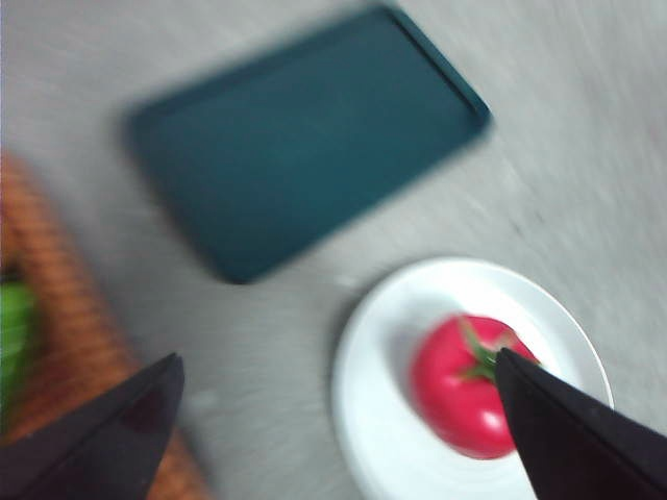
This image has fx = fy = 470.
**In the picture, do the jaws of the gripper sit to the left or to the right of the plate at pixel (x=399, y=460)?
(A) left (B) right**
(A)

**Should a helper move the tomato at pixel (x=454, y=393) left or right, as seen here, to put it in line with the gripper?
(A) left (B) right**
(A)

